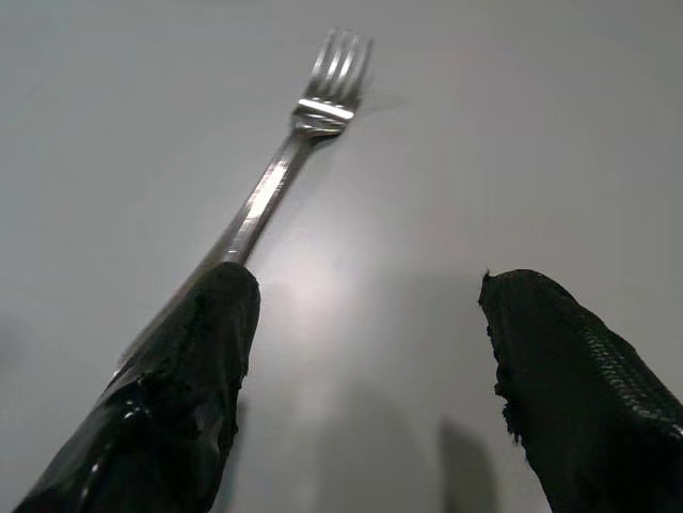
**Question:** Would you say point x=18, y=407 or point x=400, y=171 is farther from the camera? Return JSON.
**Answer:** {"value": "point x=400, y=171"}

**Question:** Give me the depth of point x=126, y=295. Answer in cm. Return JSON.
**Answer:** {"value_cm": 12.6}

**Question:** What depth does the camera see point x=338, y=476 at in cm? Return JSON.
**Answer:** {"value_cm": 11.2}

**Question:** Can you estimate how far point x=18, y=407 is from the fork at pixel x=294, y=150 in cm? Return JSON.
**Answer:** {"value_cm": 11.9}

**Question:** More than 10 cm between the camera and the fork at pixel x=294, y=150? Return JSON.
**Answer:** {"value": true}

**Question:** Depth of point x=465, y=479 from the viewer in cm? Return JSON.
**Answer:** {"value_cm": 11.5}

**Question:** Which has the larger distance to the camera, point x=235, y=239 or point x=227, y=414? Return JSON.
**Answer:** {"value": "point x=235, y=239"}

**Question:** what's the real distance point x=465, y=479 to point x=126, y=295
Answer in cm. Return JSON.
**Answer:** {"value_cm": 10.8}

